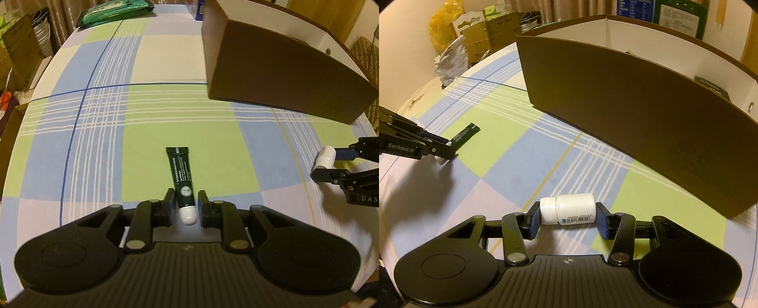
Query: So how far is the green packet at x=113, y=11 from the dark green tube at x=181, y=176 (m)?
Result: 0.480 m.
Query: At what distance from the camera does the spot at x=103, y=57 appear (m)?
Result: 0.273 m.
Query: Which of the dark green tube at x=181, y=176 and the green packet at x=113, y=11 is at the front, depth-wise?
Result: The dark green tube.
